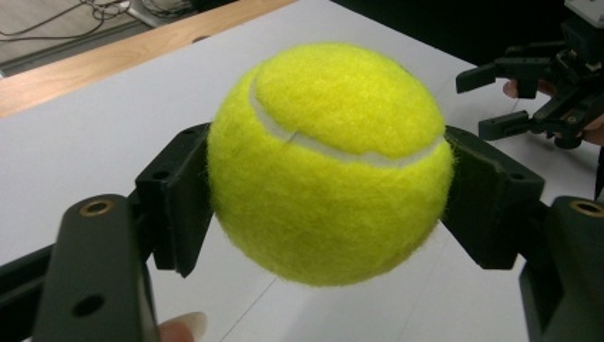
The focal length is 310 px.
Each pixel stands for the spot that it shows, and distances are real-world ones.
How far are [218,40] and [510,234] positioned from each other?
1.471 feet

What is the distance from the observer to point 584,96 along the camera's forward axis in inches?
10.85

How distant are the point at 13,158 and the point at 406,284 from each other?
1.145 ft

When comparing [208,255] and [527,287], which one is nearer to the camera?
[527,287]

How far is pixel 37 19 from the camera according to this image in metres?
1.731

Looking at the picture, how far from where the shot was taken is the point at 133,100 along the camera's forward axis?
33.4 centimetres

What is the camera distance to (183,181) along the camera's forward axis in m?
0.078

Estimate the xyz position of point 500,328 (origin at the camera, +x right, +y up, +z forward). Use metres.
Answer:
(0.148, -0.117, 0.228)

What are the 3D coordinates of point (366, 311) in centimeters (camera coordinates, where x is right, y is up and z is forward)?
(4.7, -10.2, 22.4)

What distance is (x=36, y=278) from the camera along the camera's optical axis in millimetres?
67

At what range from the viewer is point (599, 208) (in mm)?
70

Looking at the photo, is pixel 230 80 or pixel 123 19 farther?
pixel 123 19

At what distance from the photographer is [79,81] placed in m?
0.381

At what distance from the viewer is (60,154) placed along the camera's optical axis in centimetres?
27.6

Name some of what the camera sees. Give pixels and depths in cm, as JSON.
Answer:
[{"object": "ball", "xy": [331, 161], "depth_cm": 6.7}]

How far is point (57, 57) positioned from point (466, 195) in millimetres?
1989

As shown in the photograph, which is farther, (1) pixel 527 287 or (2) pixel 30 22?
(2) pixel 30 22
